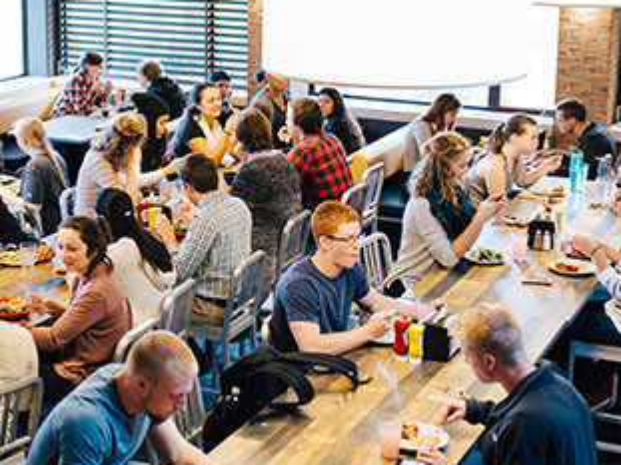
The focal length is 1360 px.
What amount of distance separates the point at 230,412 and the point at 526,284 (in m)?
2.16

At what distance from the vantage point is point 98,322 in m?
5.65

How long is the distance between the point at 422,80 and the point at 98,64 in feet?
29.8

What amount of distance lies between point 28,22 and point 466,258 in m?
7.64

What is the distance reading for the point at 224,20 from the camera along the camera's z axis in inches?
504

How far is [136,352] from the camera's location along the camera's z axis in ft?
13.3

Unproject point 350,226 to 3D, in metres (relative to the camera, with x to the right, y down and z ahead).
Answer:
(0.16, -0.02, 5.52)

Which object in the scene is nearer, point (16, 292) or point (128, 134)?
point (16, 292)

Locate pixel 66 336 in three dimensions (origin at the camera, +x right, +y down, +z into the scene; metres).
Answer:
(-1.01, 0.43, 5.61)

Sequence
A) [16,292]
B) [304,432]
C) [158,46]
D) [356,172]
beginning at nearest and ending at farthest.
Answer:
[304,432], [16,292], [356,172], [158,46]

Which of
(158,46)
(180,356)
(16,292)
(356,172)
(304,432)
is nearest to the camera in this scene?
(180,356)

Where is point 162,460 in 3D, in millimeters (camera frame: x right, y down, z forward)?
(-490, 756, 4500)

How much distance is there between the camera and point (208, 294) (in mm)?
6951

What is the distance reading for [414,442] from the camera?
4.66 metres

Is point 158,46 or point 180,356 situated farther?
point 158,46

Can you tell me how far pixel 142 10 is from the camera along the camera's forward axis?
13.2 metres

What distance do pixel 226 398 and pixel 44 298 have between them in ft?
4.21

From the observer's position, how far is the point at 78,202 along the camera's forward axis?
25.3ft

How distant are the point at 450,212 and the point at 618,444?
4.70 feet

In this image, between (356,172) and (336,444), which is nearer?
(336,444)

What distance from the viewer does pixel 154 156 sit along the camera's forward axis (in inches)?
381

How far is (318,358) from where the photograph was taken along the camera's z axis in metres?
5.21

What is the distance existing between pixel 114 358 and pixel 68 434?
1574mm
